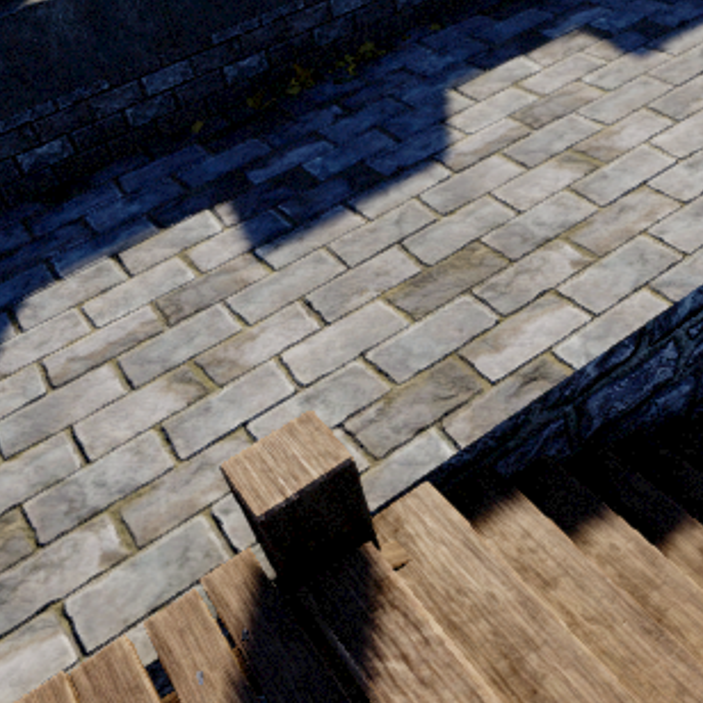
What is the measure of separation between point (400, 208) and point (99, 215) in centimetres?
191

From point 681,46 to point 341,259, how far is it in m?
2.94

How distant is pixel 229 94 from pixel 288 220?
161 cm

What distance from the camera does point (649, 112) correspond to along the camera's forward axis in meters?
4.44

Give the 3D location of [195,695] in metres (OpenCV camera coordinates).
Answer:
(-0.48, 1.07, 2.26)

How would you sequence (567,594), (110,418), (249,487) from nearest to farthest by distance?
1. (249,487)
2. (567,594)
3. (110,418)

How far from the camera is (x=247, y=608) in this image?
8.00 ft

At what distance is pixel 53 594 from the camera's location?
2.81 m

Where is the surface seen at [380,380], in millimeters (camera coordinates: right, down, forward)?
(132, 132, 3286)

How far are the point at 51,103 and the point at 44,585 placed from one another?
320cm

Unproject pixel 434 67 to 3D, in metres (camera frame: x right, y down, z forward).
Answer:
(0.61, -2.04, 5.32)

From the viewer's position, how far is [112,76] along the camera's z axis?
4874 millimetres

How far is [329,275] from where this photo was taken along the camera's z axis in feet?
12.7

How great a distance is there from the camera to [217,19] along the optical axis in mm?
5033

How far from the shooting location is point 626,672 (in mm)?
2399

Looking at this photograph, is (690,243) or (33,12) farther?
(33,12)

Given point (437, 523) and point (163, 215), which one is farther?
point (163, 215)

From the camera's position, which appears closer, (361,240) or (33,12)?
(361,240)

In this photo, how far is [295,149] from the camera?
4.87 m

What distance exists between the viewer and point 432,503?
9.15 feet

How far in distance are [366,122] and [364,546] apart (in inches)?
130

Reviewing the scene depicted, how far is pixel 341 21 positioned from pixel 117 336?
3142mm

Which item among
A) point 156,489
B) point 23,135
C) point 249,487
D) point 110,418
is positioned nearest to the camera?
point 249,487
